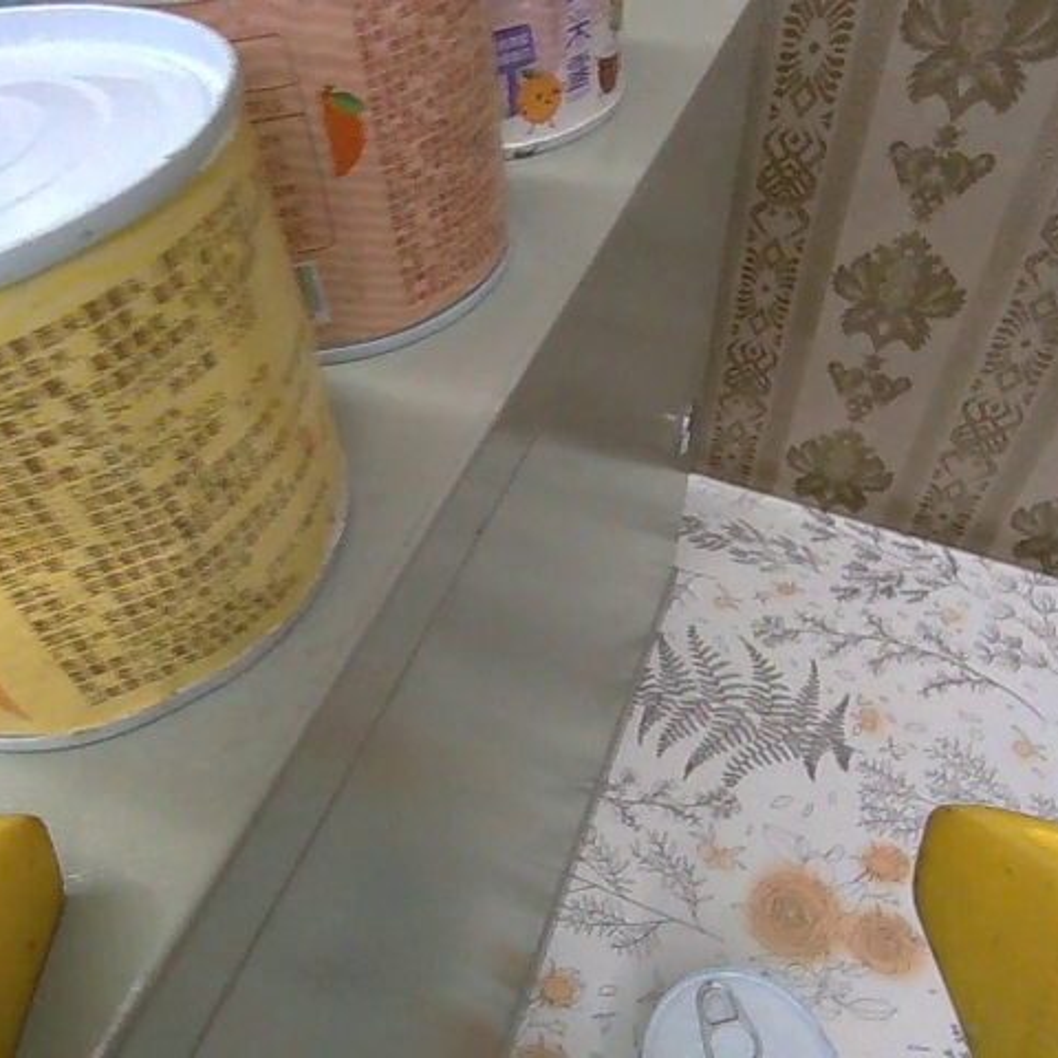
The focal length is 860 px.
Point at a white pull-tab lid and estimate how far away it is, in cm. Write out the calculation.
Position in the image: (717, 1015)
Endpoints: (653, 1015), (810, 1015)
Span in the image = 810 − 653 = 157 px
Actual span ≈ 6.1 cm
Depth = focal length × actual span ÷ span in the image = 860 × 6.1 ÷ 157 = 33.4 cm
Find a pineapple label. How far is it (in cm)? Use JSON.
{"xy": [60, 494], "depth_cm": 8.5}
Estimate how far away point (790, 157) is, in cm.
45.4
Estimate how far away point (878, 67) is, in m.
0.407
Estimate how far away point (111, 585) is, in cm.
9.5
